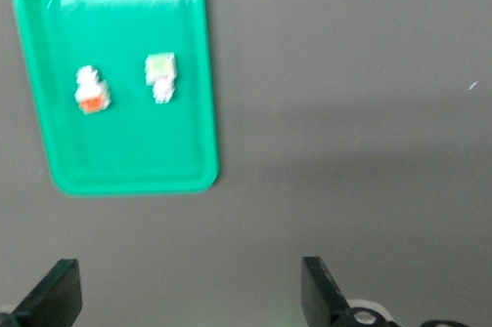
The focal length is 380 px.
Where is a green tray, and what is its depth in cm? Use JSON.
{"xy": [103, 18], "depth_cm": 54.8}
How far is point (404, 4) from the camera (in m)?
0.507
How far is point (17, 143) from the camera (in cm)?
62.2
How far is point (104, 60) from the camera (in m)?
0.567
